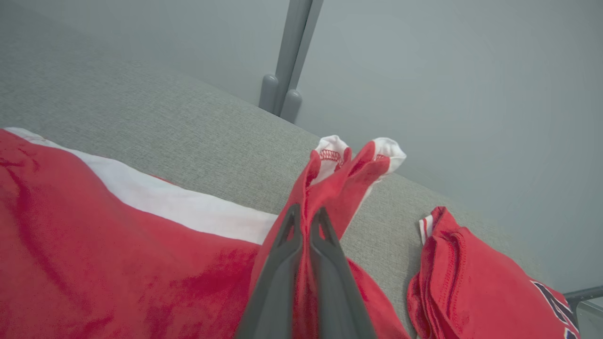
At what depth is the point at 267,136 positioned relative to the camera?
0.253 meters

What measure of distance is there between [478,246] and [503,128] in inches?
15.29

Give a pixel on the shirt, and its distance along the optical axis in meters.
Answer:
(471, 282), 0.175 meters

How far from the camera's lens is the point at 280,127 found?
275 millimetres

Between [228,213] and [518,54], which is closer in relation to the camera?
[228,213]

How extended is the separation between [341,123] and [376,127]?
0.270 feet

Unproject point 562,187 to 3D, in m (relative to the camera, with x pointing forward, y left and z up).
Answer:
(0.474, -0.564, 0.001)

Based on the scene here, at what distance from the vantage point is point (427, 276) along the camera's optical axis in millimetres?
181

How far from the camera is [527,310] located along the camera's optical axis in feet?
0.564

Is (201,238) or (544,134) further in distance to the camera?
(544,134)

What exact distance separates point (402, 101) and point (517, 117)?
211 mm

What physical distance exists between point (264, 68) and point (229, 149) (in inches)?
16.01

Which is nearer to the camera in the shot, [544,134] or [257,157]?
[257,157]

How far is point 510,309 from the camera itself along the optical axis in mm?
170

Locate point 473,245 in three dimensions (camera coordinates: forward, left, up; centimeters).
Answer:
(19.0, -14.3, -4.8)

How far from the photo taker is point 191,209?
0.554 ft

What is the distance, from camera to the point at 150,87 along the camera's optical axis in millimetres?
242

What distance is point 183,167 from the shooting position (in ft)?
0.634
